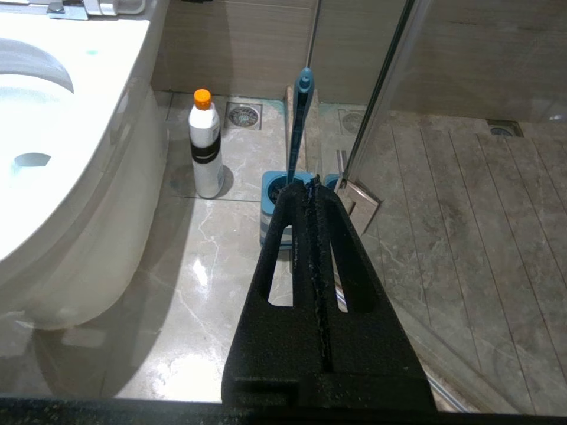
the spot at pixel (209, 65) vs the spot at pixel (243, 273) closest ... The spot at pixel (243, 273)
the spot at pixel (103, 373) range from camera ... 63.7 cm
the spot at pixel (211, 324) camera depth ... 68.7 cm
